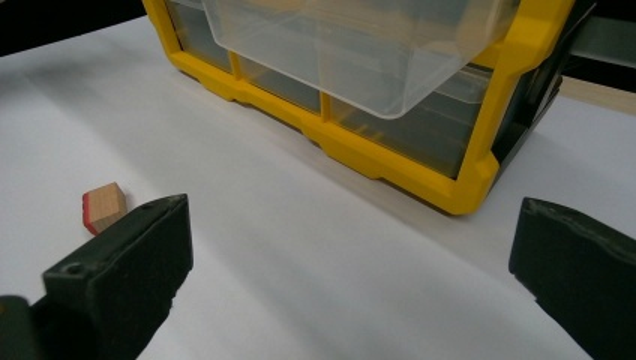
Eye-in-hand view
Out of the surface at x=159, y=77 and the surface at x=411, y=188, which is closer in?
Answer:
surface at x=411, y=188
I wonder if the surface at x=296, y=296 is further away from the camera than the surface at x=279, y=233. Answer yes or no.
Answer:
no
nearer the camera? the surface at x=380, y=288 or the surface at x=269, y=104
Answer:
surface at x=380, y=288
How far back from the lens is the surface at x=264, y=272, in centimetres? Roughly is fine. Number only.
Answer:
21
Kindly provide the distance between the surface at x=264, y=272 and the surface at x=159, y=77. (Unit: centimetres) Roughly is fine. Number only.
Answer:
32
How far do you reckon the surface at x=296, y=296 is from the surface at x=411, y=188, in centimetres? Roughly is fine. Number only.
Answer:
11
